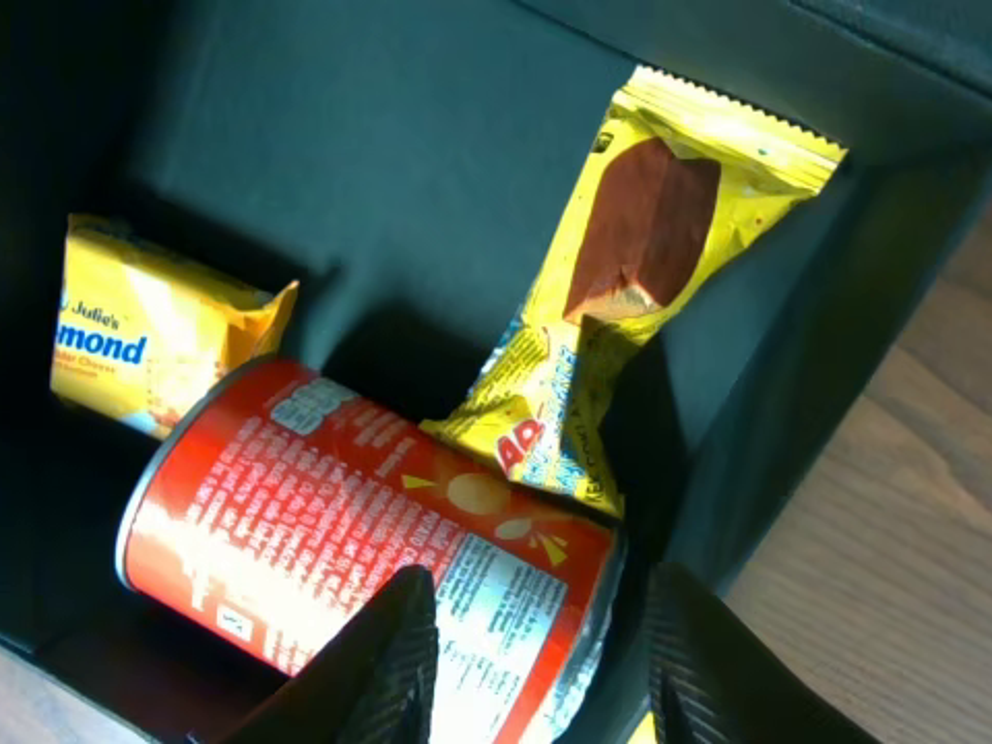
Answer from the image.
gripper tip distance to the yellow packet seen at (701,166):
10.3 cm.
